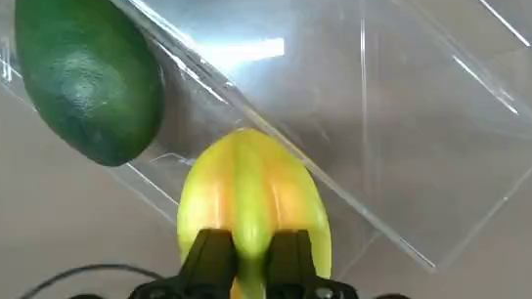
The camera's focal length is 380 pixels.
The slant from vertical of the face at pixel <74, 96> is 84 deg.
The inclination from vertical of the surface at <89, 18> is 55 deg.
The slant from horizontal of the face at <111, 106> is 28 deg.
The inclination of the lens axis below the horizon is 81 deg.
